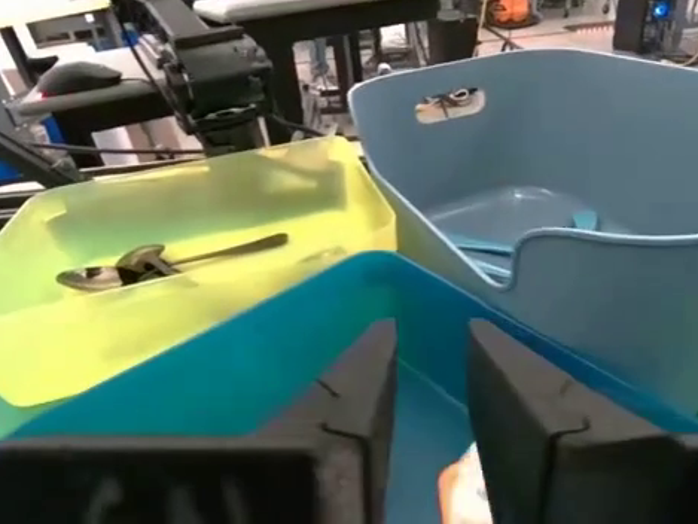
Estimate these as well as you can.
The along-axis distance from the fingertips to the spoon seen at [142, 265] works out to 26 centimetres.
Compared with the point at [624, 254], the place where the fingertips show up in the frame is lower.
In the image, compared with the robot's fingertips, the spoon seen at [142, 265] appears higher.
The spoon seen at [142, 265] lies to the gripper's left.
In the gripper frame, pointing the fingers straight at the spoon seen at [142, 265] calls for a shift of 20 centimetres left and 8 centimetres down.
